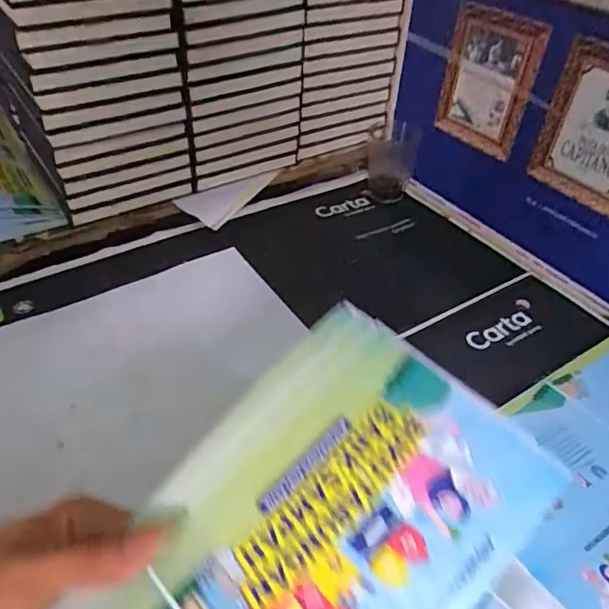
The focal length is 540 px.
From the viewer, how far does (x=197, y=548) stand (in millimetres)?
221

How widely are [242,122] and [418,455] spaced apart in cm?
55.1

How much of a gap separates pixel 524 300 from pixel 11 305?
56.6 cm

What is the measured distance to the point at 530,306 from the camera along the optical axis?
2.004 ft

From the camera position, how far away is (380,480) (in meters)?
0.23

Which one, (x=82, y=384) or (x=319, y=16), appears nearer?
(x=82, y=384)

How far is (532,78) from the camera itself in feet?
2.05

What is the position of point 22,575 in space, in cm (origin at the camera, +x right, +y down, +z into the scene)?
(-11.0, 10.6, 20.4)

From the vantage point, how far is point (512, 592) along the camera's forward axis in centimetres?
35.2

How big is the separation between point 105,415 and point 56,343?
95 mm

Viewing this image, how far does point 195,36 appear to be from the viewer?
0.59m

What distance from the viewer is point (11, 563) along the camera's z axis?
0.21m

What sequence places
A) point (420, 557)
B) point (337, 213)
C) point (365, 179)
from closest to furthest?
point (420, 557) < point (337, 213) < point (365, 179)

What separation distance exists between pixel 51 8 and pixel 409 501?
0.54m

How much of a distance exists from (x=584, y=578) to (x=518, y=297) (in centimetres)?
32.3

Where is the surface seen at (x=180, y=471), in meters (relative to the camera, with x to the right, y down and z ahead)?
(-0.058, 0.077, 0.244)

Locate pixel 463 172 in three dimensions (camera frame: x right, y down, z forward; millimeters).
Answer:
(217, -180, 744)

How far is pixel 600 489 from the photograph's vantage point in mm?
425

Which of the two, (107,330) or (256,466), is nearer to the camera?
(256,466)

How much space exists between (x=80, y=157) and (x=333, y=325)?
1.417 feet

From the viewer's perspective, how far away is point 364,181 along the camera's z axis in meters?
0.84

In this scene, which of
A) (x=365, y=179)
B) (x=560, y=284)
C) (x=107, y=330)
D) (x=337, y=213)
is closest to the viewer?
(x=107, y=330)

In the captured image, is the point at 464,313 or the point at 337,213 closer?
the point at 464,313
